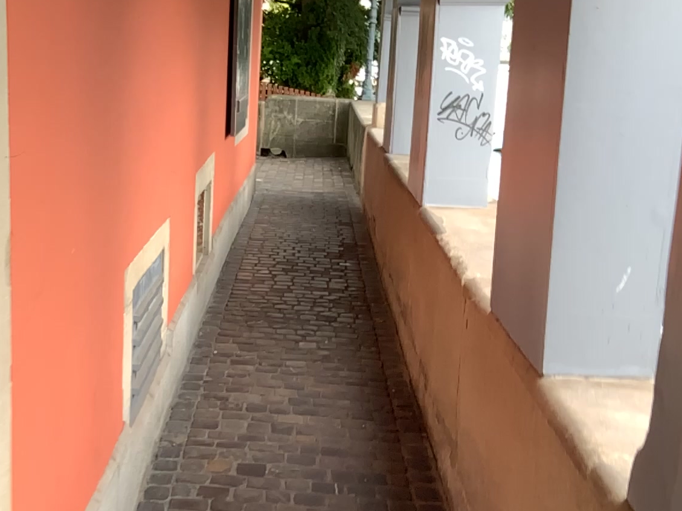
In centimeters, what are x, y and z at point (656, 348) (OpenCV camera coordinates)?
(66, 19, 210)

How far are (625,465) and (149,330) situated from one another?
1926 mm

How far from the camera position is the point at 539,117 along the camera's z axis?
2.17m

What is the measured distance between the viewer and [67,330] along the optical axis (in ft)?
6.41

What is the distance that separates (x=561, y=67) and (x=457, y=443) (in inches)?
52.7

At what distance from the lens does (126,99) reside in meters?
2.55

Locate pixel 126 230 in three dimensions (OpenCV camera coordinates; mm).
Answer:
(-598, -70, 2668)

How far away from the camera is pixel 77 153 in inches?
77.9

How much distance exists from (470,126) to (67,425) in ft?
8.77

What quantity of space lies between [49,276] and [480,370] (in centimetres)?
136

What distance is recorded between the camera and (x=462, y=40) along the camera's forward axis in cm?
426

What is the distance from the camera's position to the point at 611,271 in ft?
6.95

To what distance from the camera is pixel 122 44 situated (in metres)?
2.44

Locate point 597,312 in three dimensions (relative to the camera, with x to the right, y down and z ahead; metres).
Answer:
(0.54, 0.12, 2.12)

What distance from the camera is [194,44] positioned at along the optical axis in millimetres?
4141

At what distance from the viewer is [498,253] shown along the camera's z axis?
250cm
